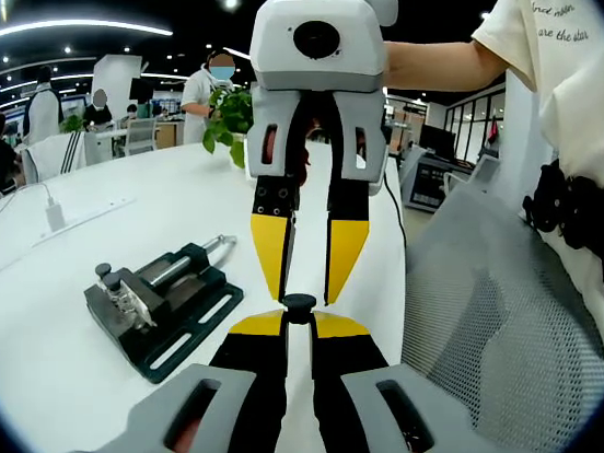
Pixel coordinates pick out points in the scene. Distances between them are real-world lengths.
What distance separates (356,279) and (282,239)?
214 mm

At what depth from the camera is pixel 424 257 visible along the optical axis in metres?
0.331

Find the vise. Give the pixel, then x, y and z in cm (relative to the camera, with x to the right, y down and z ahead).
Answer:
[159,309], at (-12.2, 7.4, 16.3)

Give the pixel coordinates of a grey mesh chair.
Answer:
[495,320]

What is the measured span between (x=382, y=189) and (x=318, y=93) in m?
0.681

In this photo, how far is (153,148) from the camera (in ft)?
8.554

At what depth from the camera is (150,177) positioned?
0.596 meters

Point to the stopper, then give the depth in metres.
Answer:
[299, 306], 0.119 metres

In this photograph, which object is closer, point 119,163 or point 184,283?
point 184,283

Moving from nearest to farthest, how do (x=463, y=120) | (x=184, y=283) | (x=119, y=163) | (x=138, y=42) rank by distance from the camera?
(x=184, y=283) → (x=119, y=163) → (x=138, y=42) → (x=463, y=120)

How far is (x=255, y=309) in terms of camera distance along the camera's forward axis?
0.239 m

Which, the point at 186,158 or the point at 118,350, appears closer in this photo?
the point at 118,350

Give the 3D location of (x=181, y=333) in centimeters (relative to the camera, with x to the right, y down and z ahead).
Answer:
(-11.5, 10.6, 18.5)

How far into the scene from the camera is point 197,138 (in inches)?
56.52

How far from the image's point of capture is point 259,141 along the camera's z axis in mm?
130

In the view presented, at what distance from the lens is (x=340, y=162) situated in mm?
125

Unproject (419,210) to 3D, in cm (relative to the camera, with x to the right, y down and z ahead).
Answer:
(156.4, -19.2, 279.4)

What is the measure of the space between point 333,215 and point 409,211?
292.3 cm

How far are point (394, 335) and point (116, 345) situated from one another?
11.02 inches

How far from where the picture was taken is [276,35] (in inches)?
3.20
